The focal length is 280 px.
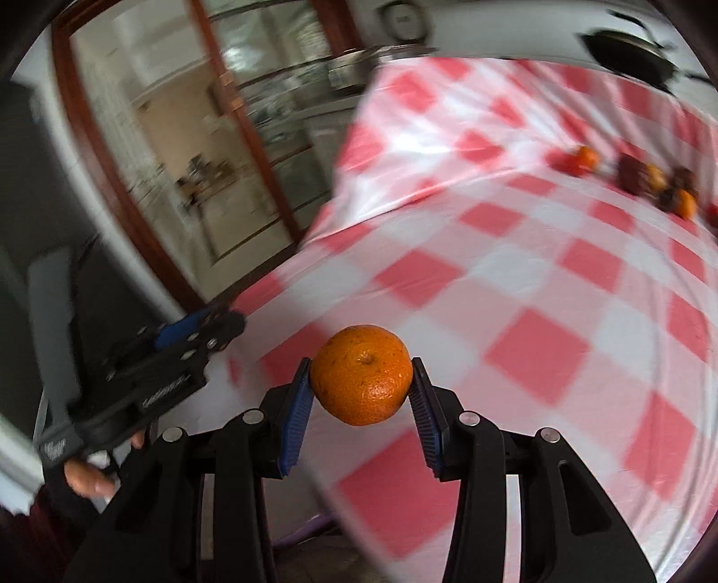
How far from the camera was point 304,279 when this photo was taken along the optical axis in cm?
25.7

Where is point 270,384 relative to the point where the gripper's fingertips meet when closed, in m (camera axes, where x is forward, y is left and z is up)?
(0.055, 0.066, -0.025)

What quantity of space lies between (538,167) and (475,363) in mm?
338

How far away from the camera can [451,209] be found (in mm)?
277

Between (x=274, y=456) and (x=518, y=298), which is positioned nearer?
(x=274, y=456)

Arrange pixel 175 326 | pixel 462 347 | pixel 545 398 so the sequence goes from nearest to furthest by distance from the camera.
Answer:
1. pixel 545 398
2. pixel 462 347
3. pixel 175 326

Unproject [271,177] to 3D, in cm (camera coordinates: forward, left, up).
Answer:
(133.0, 48.3, 64.5)

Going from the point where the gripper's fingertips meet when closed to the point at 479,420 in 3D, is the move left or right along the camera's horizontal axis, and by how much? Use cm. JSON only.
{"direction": "right", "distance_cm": 3.5}

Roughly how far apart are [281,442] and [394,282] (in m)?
0.167

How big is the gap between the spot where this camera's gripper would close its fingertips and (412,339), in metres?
0.059

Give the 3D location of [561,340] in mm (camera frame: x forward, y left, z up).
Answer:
(141, -127, -27)

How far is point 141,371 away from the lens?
0.339 feet

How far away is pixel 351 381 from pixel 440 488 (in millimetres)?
79

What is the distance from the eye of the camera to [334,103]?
86.3cm

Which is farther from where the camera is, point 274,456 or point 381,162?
point 381,162

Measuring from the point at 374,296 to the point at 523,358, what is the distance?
4.71 inches

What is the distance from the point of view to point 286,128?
1.275m

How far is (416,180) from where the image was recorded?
0.288 meters

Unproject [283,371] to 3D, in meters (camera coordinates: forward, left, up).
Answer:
(0.188, 0.056, -0.053)

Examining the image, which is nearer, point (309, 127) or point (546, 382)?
point (546, 382)

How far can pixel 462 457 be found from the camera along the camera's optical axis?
64mm

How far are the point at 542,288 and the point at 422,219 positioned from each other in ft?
0.480

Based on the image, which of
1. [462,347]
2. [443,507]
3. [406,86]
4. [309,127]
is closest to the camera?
[443,507]

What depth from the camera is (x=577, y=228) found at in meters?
0.204

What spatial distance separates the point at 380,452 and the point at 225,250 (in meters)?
2.268

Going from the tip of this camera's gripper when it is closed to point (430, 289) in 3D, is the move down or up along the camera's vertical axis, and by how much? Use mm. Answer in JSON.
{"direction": "up", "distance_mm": 43}

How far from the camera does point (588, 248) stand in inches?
7.19
